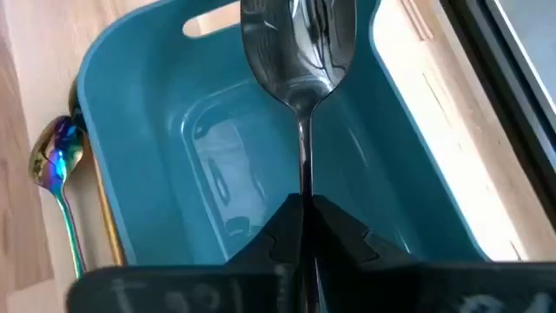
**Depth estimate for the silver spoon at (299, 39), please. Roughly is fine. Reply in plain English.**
It's 0.09 m away.

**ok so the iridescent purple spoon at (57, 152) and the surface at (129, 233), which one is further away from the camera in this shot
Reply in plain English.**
Looks like the iridescent purple spoon at (57, 152).

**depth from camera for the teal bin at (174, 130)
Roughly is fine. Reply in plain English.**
I'd say 0.18 m.

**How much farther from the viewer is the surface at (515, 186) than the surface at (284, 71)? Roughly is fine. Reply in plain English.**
by 0.10 m

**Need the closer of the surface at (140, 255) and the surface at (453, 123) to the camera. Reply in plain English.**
Pretty sure it's the surface at (140, 255).

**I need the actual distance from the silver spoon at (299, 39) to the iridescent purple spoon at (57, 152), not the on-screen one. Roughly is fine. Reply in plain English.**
Approximately 0.17 m.

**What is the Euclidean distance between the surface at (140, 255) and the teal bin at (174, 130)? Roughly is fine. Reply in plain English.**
Straight line: 0.09 m.

